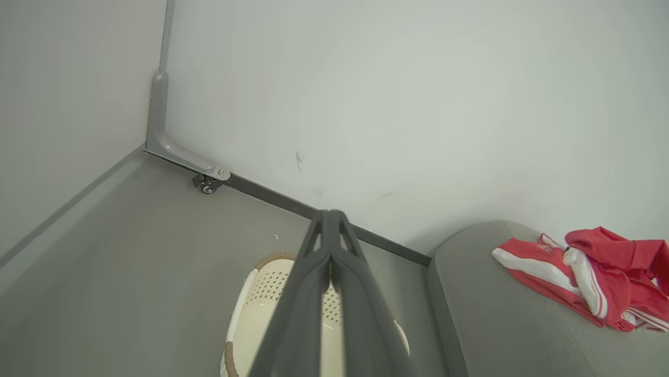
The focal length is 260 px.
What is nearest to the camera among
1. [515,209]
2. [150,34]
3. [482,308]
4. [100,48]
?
[100,48]

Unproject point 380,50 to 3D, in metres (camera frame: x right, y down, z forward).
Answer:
(0.090, -0.297, 0.492)

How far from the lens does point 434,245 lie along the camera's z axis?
2.837ft

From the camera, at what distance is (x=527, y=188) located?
2.253 ft

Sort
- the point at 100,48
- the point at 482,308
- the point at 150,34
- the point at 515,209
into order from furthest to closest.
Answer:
1. the point at 515,209
2. the point at 482,308
3. the point at 150,34
4. the point at 100,48

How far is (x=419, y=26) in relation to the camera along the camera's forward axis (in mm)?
462

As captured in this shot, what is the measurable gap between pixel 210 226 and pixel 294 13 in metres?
0.493

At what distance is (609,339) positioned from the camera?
0.441 meters

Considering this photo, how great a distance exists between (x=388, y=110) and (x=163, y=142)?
21.00 inches

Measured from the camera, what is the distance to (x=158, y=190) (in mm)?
600

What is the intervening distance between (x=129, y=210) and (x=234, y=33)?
0.429m

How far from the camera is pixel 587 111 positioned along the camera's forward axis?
525 mm

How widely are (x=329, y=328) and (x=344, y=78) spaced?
534 millimetres

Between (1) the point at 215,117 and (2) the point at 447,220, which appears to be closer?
(1) the point at 215,117

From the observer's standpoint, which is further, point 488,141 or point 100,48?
point 488,141

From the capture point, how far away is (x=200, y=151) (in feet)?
2.170

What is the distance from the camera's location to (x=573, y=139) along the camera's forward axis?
573 millimetres

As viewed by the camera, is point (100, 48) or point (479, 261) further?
point (479, 261)

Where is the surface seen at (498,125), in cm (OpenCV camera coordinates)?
(37.8, -17.4, 57.8)

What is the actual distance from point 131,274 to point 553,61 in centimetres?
90.0

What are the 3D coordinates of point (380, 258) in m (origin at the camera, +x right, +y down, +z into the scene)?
(0.153, 0.191, 0.851)

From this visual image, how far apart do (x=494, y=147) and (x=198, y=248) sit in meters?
0.735

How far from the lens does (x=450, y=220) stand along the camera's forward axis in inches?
30.99
